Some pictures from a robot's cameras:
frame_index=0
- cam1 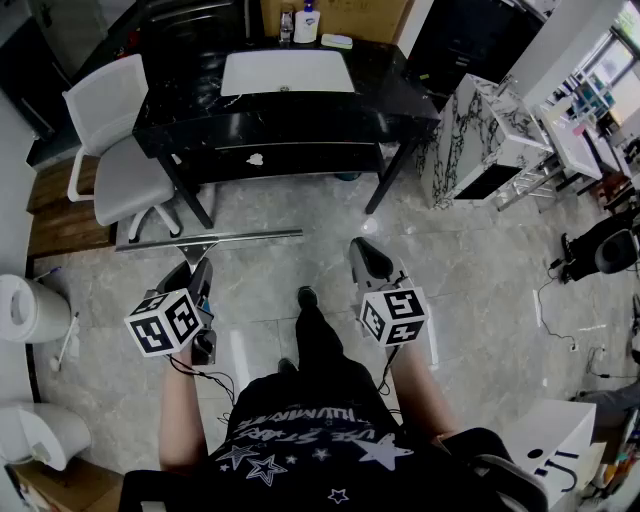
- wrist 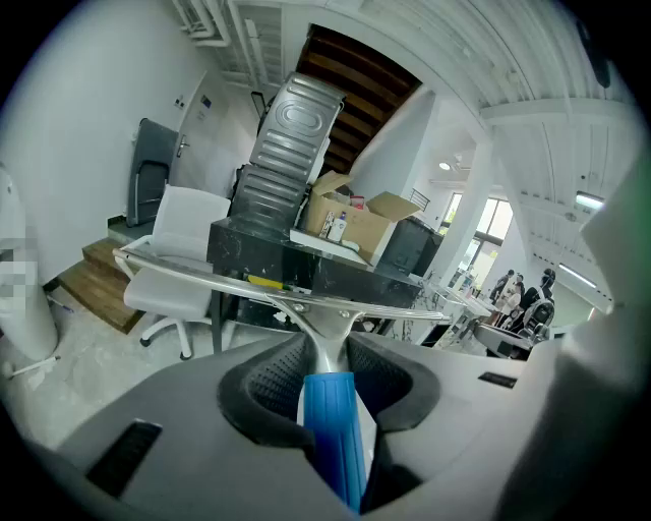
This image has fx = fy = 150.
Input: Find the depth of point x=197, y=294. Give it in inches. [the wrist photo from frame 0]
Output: 25.4
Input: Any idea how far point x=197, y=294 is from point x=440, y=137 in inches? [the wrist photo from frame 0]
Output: 98.5
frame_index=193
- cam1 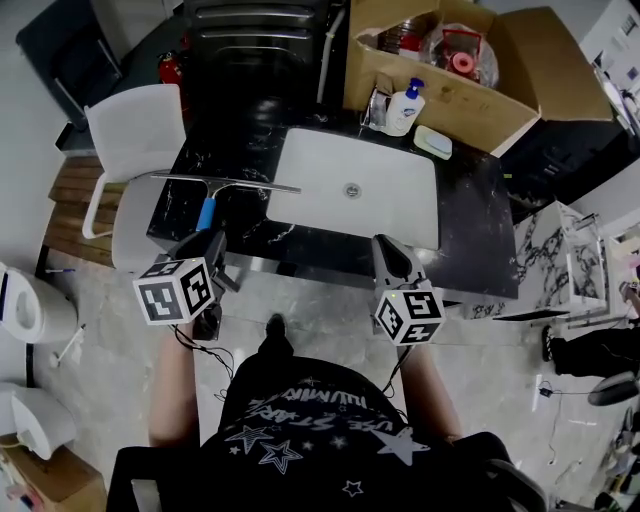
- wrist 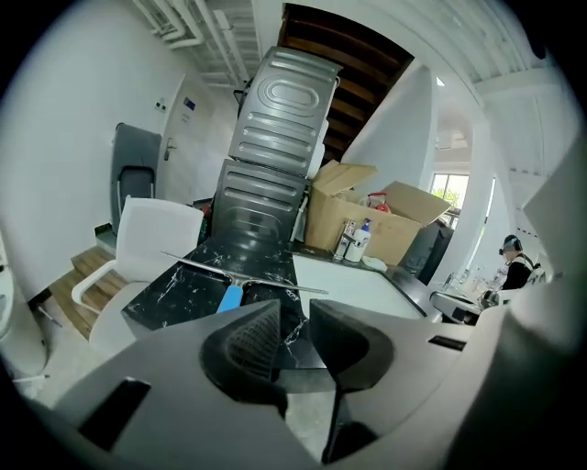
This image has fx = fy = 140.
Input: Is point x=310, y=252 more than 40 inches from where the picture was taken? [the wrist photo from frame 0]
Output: No
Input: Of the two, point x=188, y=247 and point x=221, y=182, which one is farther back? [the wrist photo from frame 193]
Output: point x=221, y=182
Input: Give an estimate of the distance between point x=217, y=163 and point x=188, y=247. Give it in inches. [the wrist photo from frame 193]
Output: 116.6
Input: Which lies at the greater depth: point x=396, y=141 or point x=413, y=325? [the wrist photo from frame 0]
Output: point x=396, y=141
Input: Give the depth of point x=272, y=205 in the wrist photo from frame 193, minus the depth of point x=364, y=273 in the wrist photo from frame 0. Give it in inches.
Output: 6.5
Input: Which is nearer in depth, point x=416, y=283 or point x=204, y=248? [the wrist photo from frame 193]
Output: point x=204, y=248
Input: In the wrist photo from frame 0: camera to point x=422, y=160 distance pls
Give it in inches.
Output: 47.4
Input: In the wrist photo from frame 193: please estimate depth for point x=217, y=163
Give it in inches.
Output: 106.1
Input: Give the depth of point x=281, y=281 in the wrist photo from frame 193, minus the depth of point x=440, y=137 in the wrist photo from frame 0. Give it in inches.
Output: -33.5
